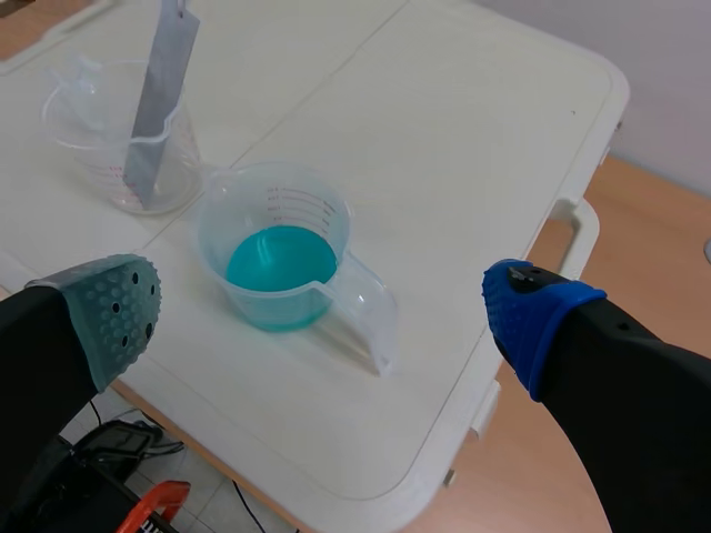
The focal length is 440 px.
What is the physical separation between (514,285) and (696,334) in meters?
0.537

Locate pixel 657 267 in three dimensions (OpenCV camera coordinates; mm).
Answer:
(370, 3, 539)

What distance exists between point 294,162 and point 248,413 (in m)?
0.223

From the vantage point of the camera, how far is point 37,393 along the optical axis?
0.080 metres

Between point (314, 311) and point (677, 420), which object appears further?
point (314, 311)

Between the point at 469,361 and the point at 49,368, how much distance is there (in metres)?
0.288

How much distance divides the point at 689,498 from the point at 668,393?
14 millimetres

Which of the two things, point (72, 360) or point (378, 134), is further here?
point (378, 134)

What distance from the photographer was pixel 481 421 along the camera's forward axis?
317 mm

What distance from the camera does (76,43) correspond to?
44.8cm

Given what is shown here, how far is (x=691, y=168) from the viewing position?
1.991ft

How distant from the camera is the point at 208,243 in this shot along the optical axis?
0.286 m

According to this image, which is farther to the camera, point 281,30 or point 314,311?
point 281,30

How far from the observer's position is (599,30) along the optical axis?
0.566m

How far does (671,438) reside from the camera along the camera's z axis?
6.4 centimetres

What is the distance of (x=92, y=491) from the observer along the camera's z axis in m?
0.461

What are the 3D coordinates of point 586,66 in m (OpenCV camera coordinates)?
(0.262, -0.232, 0.503)
